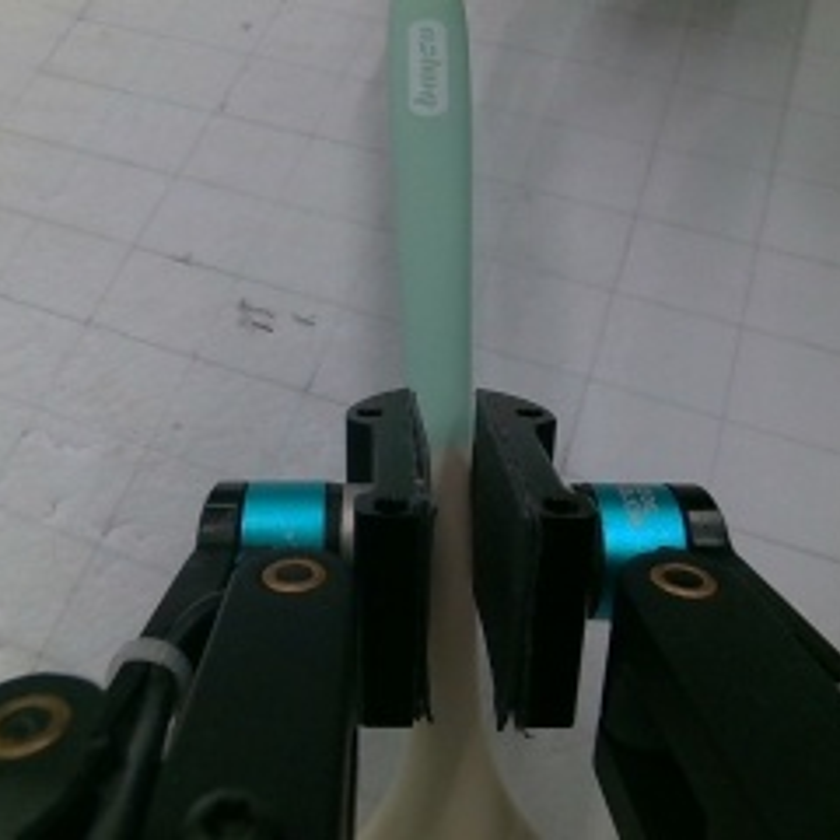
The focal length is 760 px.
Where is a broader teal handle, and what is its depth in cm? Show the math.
Location: (418, 173)
Endpoints: (398, 226), (472, 223)
Apparent size = √((472 − 398)² + (226 − 223)²) = 74 px
Physical size ≈ 1.0 cm
Depth = focal length × physical size / apparent size = 760 × 1.0 / 74 = 10.3 cm
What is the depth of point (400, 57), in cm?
12.7
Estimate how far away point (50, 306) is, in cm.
15.1
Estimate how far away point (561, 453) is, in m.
0.13
